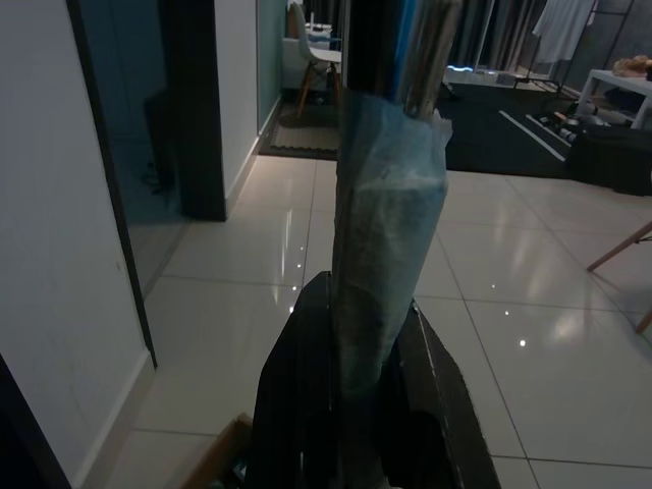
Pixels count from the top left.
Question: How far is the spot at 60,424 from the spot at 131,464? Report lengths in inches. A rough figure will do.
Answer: 8 inches

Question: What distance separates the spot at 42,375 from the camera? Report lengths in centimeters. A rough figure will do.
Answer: 58 centimeters

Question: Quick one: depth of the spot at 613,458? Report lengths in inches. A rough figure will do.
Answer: 33 inches

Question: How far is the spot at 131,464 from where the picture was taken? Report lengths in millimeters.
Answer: 774 millimeters

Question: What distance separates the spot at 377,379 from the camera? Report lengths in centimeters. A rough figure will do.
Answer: 7 centimeters

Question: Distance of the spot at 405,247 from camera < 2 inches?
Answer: nope

